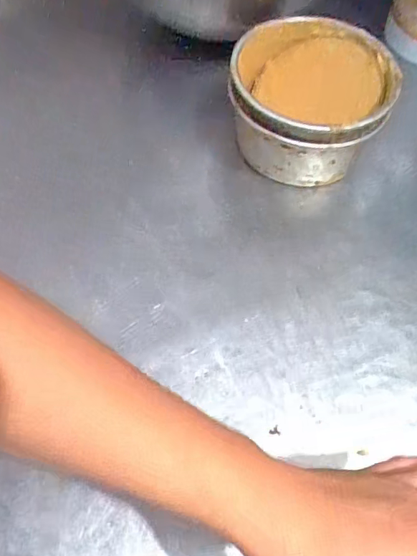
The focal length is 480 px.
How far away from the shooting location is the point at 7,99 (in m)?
0.681

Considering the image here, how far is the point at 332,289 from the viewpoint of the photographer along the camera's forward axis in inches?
19.18

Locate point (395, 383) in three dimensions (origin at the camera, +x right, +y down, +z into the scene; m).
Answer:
(0.161, 0.091, 0.415)

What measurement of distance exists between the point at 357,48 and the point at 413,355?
326 mm

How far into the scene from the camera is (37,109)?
683mm

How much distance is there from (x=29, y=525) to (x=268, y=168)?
15.30 inches

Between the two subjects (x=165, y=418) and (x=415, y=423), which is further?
(x=415, y=423)

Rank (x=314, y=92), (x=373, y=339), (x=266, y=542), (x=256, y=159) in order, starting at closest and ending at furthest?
(x=266, y=542), (x=373, y=339), (x=256, y=159), (x=314, y=92)

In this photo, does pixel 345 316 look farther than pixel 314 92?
No

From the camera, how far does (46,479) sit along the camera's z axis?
0.368 meters

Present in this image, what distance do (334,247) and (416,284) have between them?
0.091 m

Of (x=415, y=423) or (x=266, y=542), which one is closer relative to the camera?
(x=266, y=542)

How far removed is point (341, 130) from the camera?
1.448 ft

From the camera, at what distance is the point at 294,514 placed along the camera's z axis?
0.218 metres

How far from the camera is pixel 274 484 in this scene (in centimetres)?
22.5

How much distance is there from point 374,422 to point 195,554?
175 millimetres

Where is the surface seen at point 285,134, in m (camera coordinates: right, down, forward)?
(0.072, -0.134, 0.455)

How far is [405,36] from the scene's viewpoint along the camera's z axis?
69.7 cm

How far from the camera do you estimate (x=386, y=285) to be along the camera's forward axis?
0.485 metres

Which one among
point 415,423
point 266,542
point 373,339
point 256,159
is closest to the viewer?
point 266,542

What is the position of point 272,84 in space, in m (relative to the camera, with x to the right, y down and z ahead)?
(0.075, -0.226, 0.573)

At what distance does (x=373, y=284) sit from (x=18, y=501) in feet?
1.220

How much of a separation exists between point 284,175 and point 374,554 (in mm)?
378
